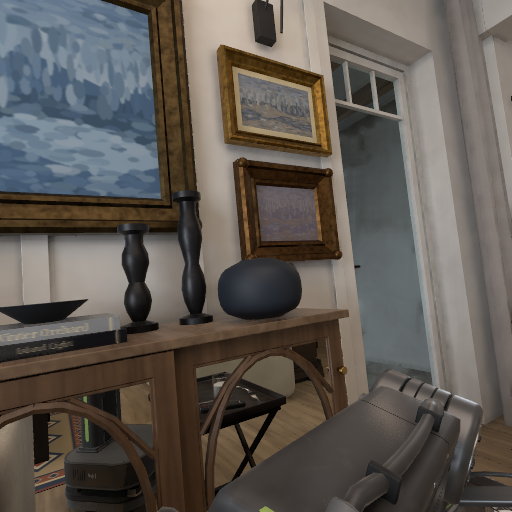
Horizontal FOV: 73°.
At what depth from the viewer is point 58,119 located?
1093 mm

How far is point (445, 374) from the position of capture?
7.510 feet

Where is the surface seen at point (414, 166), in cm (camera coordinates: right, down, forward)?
(111.4, -62.9, 240.5)

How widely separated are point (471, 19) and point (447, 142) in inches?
35.06

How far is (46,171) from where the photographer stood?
1.059m

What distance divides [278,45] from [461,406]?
5.852 ft

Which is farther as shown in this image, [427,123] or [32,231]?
[427,123]

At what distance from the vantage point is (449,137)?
2317 millimetres

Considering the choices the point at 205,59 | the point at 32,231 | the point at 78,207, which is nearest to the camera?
the point at 32,231

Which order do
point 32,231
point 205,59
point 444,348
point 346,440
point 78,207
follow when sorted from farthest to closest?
point 444,348 → point 205,59 → point 78,207 → point 32,231 → point 346,440

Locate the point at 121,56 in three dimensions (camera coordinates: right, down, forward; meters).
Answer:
(-0.479, -0.711, 1.220)

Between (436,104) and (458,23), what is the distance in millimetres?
519

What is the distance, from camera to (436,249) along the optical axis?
236.0 cm

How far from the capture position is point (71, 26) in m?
1.145

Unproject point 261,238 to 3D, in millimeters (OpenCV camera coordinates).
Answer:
(23, -73, 1432)

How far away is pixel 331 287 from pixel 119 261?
3.123 feet

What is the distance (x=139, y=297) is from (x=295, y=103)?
116.5cm

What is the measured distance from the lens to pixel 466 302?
2.203 m

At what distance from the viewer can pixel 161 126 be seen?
1250 millimetres

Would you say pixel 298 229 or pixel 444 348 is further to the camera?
pixel 444 348

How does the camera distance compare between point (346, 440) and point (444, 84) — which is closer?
point (346, 440)

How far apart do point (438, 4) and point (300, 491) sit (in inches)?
128.40

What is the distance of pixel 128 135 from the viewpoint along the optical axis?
47.25 inches
